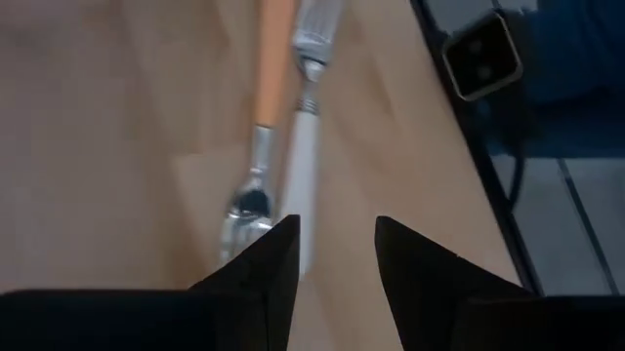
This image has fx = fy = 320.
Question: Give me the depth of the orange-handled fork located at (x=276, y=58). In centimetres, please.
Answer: Approx. 17.6 centimetres.

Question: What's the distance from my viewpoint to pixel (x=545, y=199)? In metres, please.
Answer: Approx. 0.264 metres.

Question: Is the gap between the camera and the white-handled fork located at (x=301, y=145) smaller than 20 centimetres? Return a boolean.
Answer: True

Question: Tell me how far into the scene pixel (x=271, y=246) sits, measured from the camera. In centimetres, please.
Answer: Approx. 8.0 centimetres.

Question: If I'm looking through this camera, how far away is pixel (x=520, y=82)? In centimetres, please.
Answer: Approx. 20.9 centimetres.

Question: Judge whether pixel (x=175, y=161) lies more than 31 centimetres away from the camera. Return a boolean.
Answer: False

